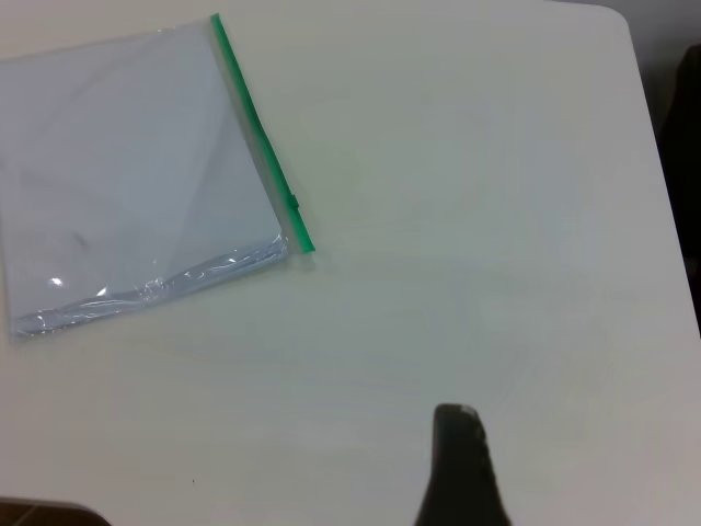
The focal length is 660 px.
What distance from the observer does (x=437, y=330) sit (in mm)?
516

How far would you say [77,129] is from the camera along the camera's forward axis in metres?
0.60

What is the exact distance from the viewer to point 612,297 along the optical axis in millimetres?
537

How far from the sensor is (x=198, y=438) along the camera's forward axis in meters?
0.47

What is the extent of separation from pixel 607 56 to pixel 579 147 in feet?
0.42

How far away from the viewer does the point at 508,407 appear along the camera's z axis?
48.7 centimetres

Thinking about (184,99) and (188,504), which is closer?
(188,504)

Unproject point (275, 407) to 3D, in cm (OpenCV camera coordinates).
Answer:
(-5.0, 10.0, 48.1)

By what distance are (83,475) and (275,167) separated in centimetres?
29.0

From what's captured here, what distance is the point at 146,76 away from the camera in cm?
64.1

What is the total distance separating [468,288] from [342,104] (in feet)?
0.73

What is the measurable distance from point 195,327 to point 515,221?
28.0cm

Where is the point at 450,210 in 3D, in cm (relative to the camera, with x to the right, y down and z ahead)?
(9.1, -5.0, 57.4)

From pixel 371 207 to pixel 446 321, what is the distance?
121 mm

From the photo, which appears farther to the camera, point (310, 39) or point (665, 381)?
point (310, 39)

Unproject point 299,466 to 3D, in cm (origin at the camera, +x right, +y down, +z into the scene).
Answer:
(-3.1, 13.6, 46.0)

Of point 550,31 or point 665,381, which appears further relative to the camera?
point 550,31

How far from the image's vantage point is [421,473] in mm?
460

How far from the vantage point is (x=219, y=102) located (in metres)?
0.63

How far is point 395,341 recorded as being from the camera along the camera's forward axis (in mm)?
511

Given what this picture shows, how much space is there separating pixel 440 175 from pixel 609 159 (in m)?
0.16
